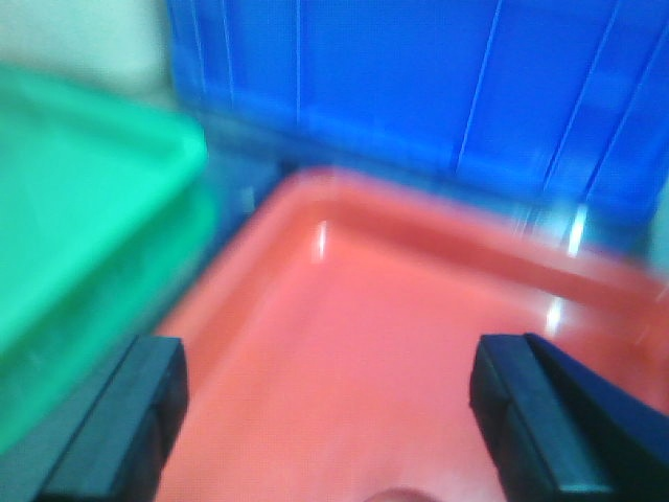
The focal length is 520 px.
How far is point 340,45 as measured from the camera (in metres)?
0.386

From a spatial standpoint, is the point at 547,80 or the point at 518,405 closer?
the point at 518,405

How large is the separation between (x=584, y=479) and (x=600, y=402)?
12 millimetres

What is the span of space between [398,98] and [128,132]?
0.678ft

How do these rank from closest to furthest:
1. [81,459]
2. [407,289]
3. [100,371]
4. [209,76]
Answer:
1. [81,459]
2. [100,371]
3. [407,289]
4. [209,76]

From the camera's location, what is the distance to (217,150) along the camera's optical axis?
1.406 feet

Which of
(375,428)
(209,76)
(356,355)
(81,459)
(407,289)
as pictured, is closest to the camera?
(81,459)

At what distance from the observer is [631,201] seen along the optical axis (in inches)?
14.28

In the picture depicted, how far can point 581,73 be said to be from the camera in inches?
12.93

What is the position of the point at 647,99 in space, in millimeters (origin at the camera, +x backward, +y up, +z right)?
(-322, 84, 194)

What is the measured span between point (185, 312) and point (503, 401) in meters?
0.205

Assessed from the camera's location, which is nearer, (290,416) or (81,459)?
(81,459)

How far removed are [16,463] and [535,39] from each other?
34.4 centimetres

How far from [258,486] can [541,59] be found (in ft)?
0.976

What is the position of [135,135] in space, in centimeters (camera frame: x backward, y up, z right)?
(-39.4, 7.6, -14.9)

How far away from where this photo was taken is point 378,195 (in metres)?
0.341

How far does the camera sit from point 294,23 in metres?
0.389

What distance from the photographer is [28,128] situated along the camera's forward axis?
42.9 cm

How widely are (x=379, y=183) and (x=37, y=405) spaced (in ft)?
0.862

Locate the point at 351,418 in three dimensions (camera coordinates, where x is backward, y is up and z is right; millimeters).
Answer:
(-260, -92, 10)

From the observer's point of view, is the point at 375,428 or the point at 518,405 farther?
the point at 375,428

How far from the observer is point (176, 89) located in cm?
48.3

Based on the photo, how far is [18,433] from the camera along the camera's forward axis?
0.826 feet
